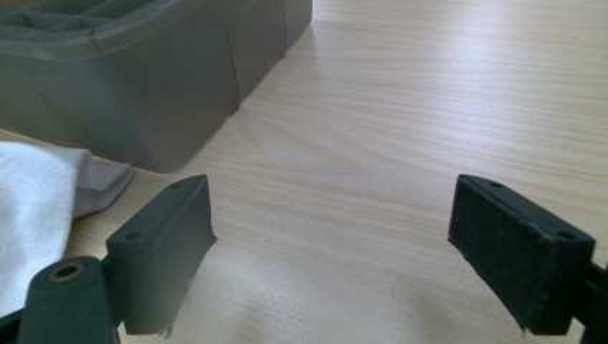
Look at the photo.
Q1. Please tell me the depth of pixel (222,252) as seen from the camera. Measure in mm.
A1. 132 millimeters.

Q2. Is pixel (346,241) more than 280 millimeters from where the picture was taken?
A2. No.

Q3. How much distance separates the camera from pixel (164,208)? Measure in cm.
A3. 7.5 centimeters.

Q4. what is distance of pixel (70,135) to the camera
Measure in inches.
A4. 6.6 inches.

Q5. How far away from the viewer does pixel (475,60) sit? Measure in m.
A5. 0.225 meters.

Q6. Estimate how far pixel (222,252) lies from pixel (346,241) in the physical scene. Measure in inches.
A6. 2.1 inches.

